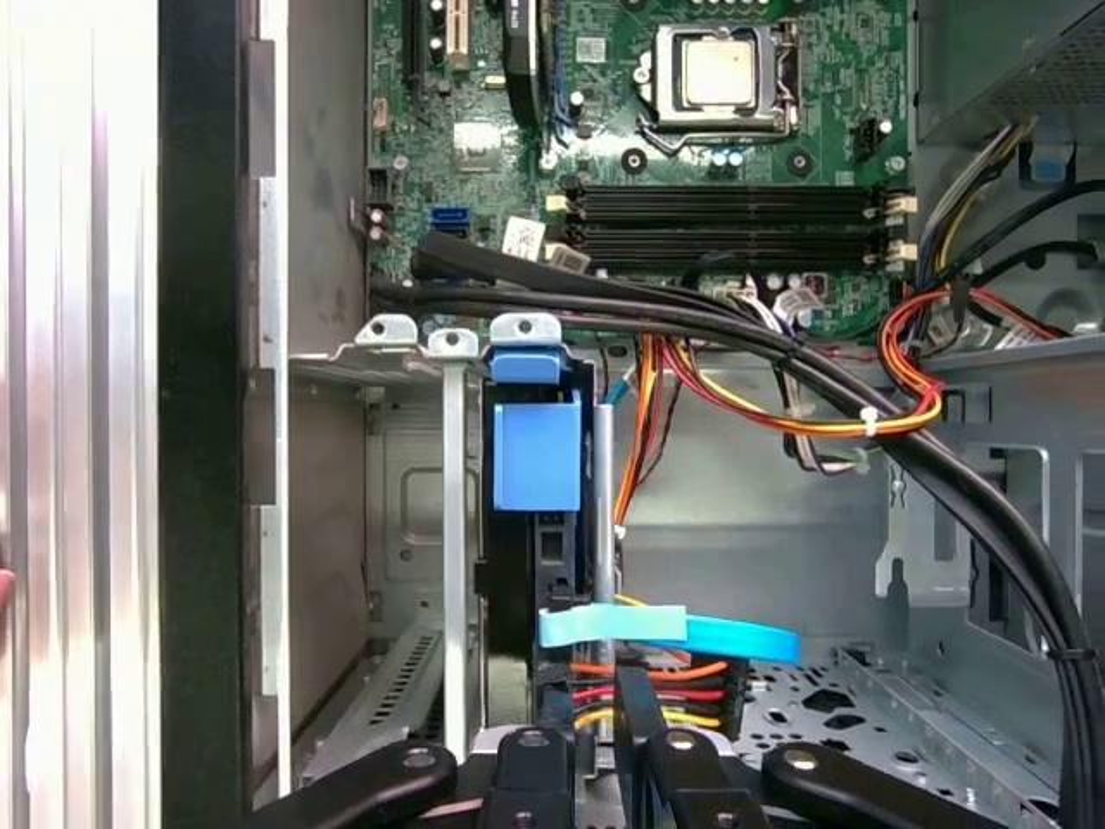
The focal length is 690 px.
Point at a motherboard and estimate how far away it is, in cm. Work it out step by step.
Pixel: (627, 139)
Edge pixels: (368, 169), (909, 169)
Apparent span = 909 - 368 = 541 px
Physical span ≈ 24.4 cm
Distance = focal length · physical span / apparent span = 690 · 24.4 / 541 = 31.1 cm
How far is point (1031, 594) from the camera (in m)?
0.20
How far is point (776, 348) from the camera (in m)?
0.25
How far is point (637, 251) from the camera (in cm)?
29.9
